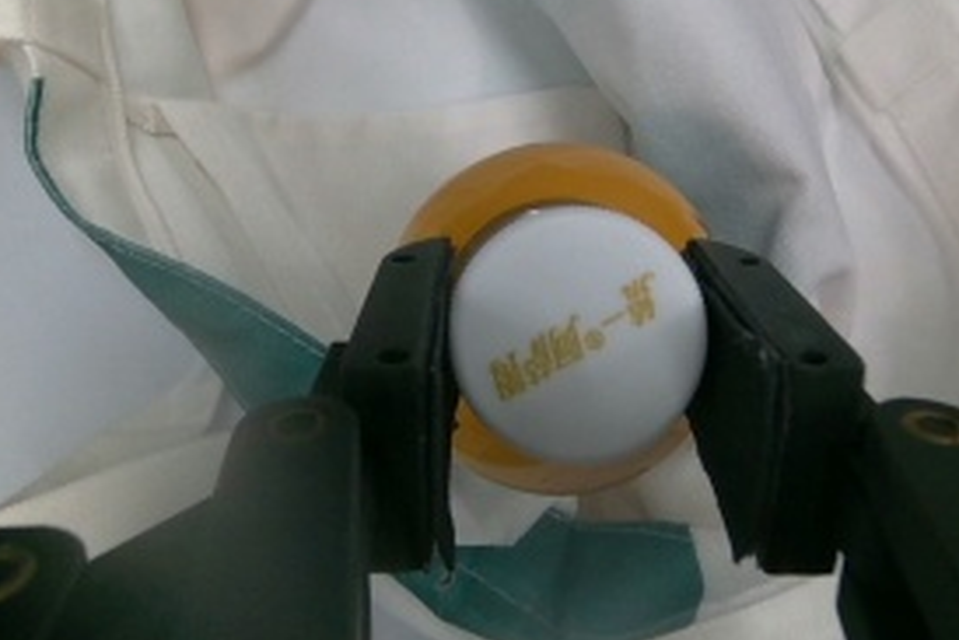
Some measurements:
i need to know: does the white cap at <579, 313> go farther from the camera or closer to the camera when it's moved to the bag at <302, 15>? farther
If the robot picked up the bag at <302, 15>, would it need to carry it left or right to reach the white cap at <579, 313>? right
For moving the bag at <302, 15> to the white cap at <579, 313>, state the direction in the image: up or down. down
